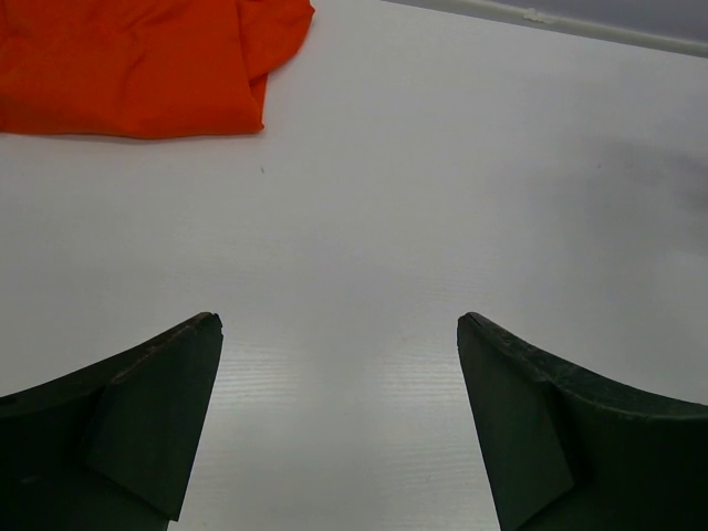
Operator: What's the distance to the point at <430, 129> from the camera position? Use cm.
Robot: about 44.6 centimetres
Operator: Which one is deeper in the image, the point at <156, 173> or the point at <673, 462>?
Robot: the point at <156, 173>
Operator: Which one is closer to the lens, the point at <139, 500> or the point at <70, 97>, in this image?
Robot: the point at <139, 500>
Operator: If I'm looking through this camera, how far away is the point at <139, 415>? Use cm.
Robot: about 9.3 centimetres
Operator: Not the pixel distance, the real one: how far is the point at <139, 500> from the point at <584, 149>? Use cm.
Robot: about 52.0 centimetres
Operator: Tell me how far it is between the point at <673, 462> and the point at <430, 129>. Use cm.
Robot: about 43.1 centimetres
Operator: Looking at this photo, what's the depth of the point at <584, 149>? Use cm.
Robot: about 47.6 centimetres
